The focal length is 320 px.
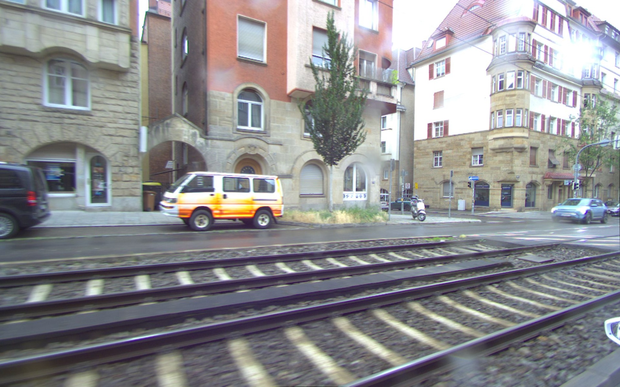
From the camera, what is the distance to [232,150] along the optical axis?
51.8ft

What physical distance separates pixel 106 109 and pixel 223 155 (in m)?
5.07

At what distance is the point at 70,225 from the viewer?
1022 cm

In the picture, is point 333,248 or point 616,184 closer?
point 333,248

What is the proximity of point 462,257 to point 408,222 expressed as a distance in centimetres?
730

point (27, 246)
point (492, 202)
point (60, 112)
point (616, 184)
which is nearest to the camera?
point (27, 246)

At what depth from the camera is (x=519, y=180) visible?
98.2 ft

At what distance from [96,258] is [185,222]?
479 centimetres

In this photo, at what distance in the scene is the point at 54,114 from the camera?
12.2 m

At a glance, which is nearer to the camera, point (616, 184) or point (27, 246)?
point (27, 246)

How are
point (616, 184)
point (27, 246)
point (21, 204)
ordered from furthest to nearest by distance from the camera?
point (616, 184) > point (21, 204) > point (27, 246)

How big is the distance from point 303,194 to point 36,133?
39.1ft

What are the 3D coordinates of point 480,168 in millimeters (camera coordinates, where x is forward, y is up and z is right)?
(31516, 2581, 16652)

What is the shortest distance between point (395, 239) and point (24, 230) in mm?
10667

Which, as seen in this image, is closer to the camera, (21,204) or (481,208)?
(21,204)

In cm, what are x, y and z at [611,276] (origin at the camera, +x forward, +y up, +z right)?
(657, -160, 617)

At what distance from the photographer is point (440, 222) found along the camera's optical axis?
51.1 ft

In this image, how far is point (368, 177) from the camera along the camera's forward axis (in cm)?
2048

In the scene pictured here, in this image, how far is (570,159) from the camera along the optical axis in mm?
28920

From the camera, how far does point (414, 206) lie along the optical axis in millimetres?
17357

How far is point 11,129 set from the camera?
11.6m

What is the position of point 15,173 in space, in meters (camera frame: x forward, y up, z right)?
(8.12, 0.53, -7.59)

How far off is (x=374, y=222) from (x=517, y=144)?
73.3 ft
